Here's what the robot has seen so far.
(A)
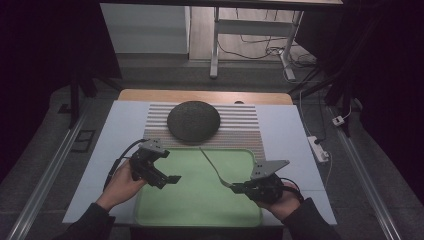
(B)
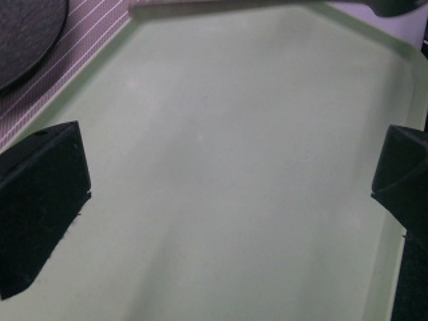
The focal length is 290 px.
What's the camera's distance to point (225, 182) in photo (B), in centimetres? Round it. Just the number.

21

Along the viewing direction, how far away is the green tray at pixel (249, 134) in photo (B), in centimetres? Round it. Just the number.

23

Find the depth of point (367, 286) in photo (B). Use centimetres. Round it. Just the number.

20

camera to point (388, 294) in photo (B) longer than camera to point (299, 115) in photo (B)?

No.

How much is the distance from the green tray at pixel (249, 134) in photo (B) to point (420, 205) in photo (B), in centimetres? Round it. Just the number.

17

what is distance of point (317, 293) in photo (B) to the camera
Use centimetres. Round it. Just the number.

19

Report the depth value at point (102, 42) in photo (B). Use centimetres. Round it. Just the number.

25

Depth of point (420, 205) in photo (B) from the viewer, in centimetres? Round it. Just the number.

7

